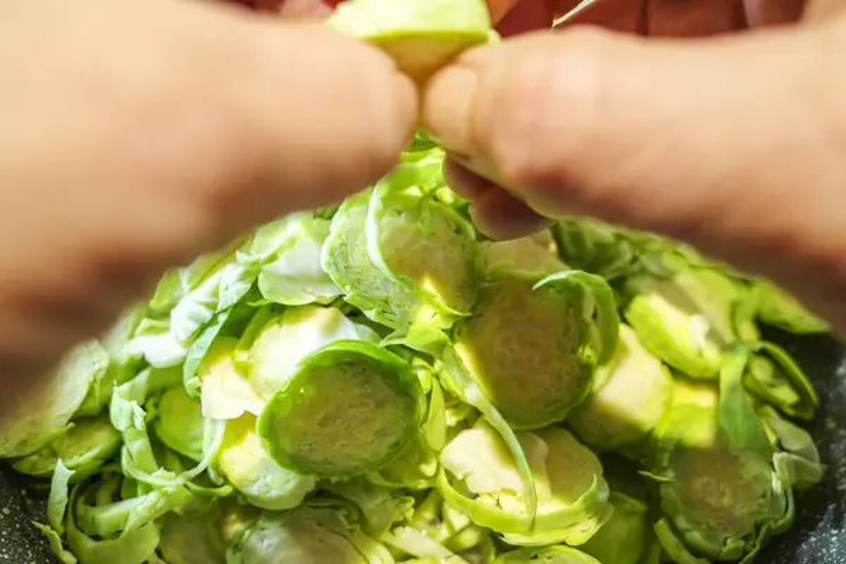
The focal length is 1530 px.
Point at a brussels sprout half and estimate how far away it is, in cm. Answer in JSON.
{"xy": [403, 251], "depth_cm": 30.9}
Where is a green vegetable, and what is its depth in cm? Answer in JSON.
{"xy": [506, 491], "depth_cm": 30.5}
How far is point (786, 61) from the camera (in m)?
0.214
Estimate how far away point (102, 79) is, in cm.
19.5
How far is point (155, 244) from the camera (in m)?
0.197
